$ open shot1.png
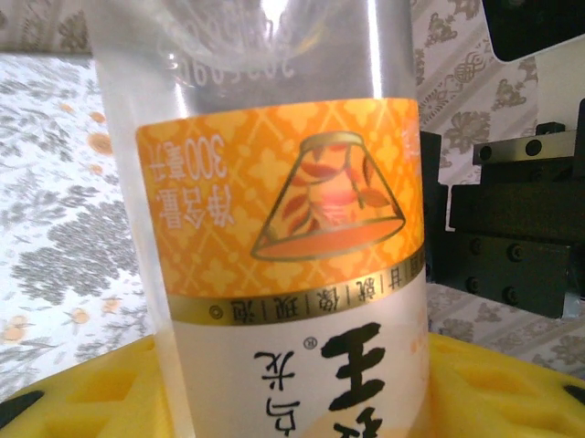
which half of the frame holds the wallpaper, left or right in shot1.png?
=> left
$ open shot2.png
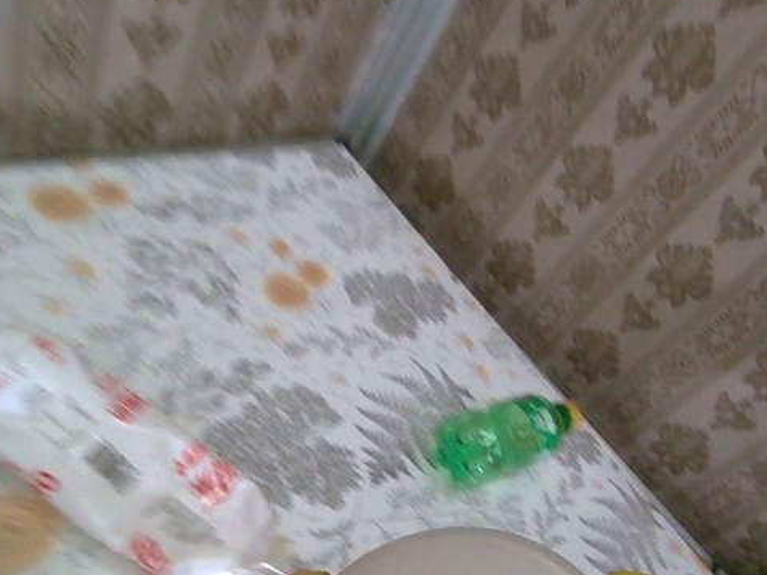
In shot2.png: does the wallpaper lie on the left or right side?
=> right
